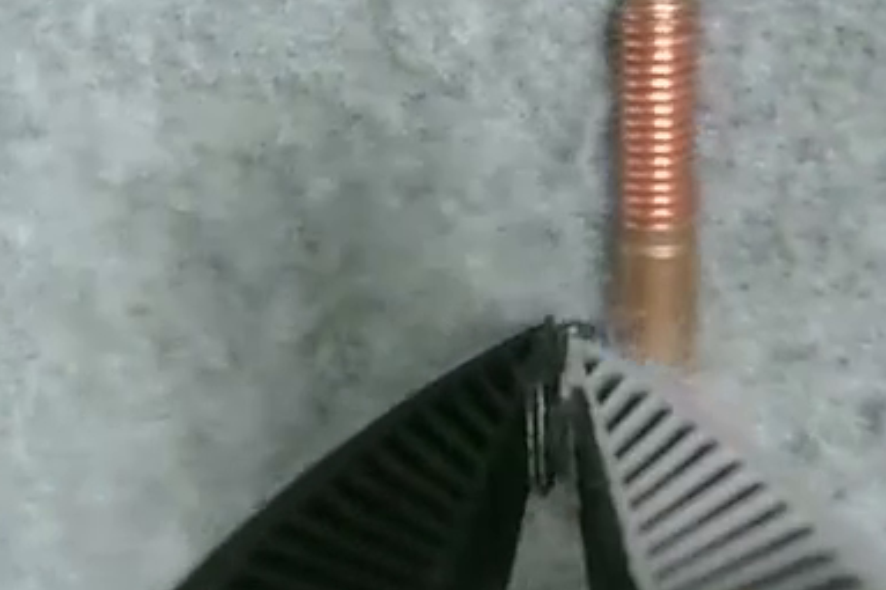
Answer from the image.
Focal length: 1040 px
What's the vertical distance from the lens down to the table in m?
0.115

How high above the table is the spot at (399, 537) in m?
0.048

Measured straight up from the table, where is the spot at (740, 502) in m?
0.036

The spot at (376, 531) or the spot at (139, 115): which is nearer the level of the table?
spot at (139, 115)

